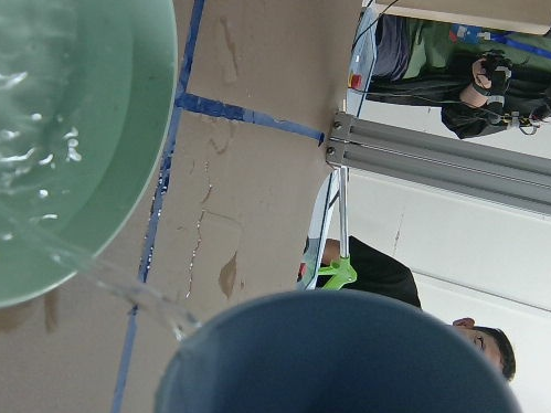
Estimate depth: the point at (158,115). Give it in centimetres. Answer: That's 19.4 centimetres.
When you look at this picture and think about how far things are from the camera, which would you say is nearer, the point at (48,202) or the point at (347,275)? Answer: The point at (48,202) is the nearer one.
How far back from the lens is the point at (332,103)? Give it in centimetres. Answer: It's 62.3 centimetres away.
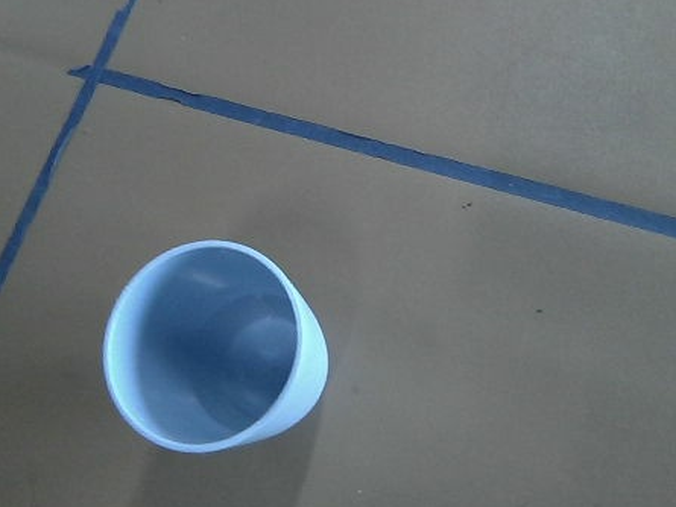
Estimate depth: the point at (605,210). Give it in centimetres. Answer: That's 35.2 centimetres.
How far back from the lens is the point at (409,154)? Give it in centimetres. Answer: It's 37.8 centimetres away.
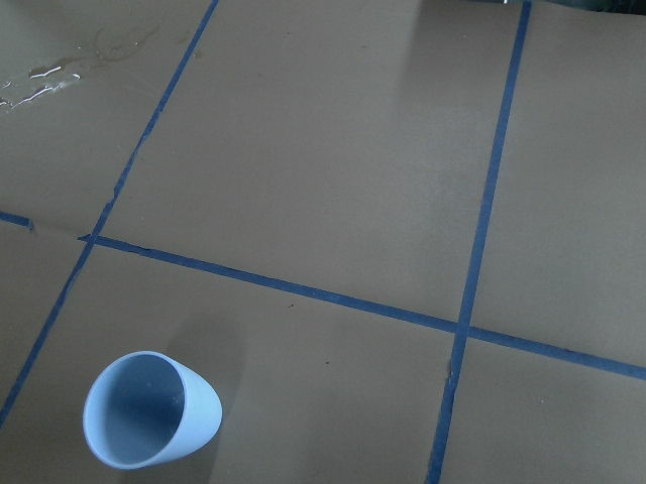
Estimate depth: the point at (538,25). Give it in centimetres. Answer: That's 53.6 centimetres.
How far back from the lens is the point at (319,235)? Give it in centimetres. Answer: It's 47.4 centimetres away.
